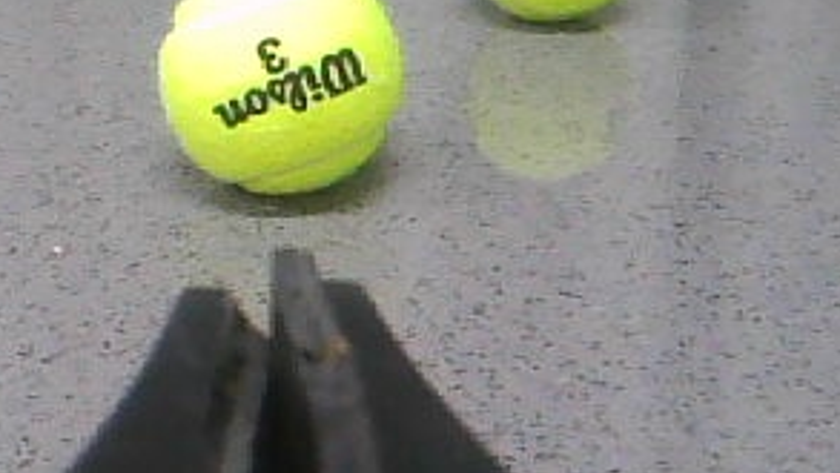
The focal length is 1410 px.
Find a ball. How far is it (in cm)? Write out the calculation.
Location: (282, 50)
Edges: (170, 29), (388, 116)
Apparent size = √((388 − 170)² + (116 − 29)²) = 235 px
True size ≈ 6.2 cm
Distance from the camera = focal length × true size ÷ apparent size = 1410 × 6.2 ÷ 235 = 37.2 cm
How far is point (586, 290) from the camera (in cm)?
33.6
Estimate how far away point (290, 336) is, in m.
0.10
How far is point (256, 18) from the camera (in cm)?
36.4
